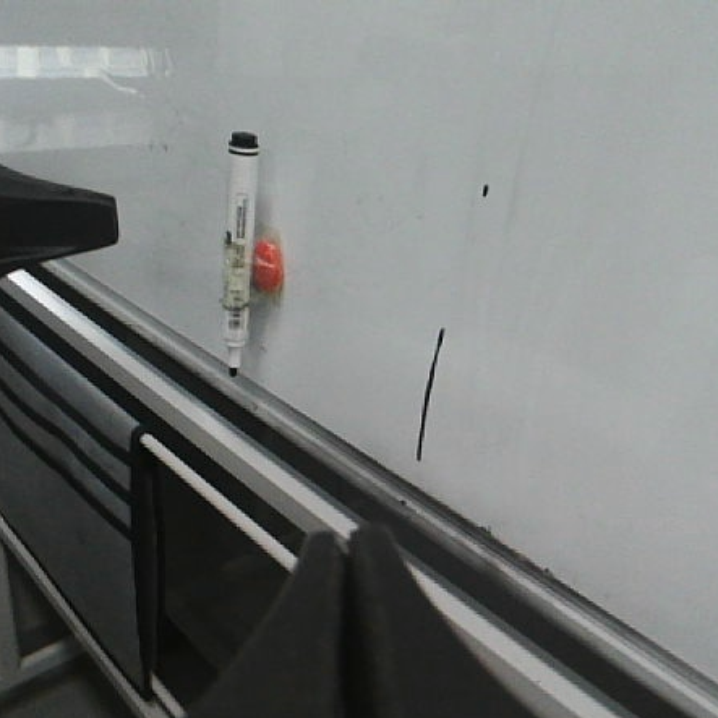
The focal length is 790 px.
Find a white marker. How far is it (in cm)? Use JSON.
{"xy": [243, 149], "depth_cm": 39.5}
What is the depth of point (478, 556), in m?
0.363
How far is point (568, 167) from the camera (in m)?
0.285
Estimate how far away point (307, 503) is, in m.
0.462
